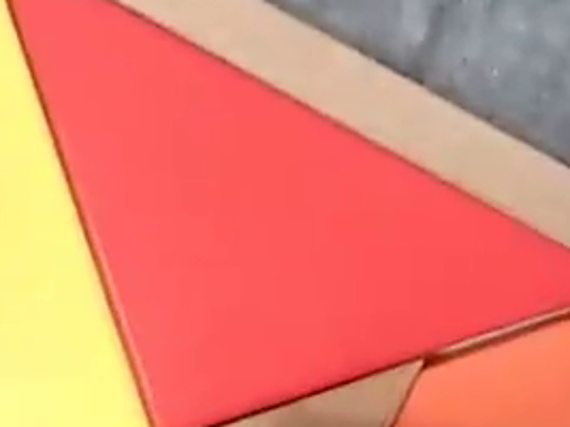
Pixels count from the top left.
Estimate the camera's range to the spot at (492,131). (Unit: cm) Leave out the unit.
13.3
How much distance separates the camera from the spot at (346,148), in cm? Leave out the unit.
13.2
Find the depth of the spot at (487,336). (Unit: cm) Leave out the unit.
13.1
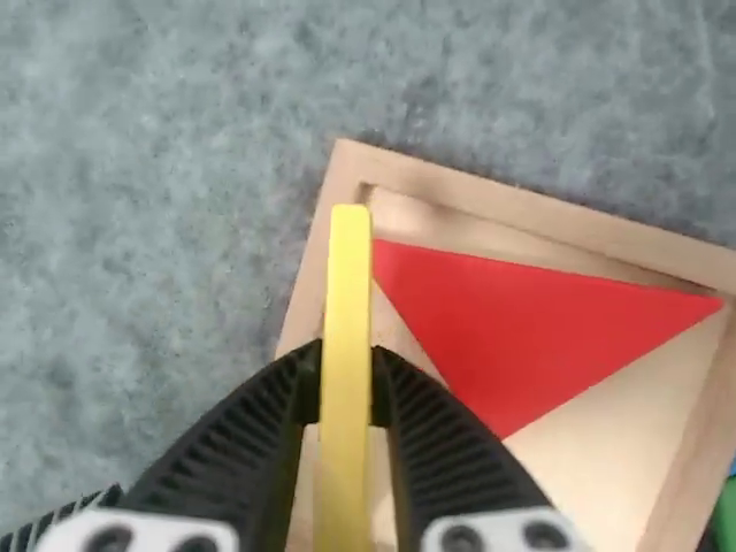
Estimate the camera's range to the spot at (35,465). (Unit: cm) Leave out the unit.
17.1
How much distance separates the camera from the square wooden tray at (460,190), in cm? Leave out the unit.
13.4
Find the depth of the spot at (704,89). (Unit: cm) Leave out the unit.
13.2
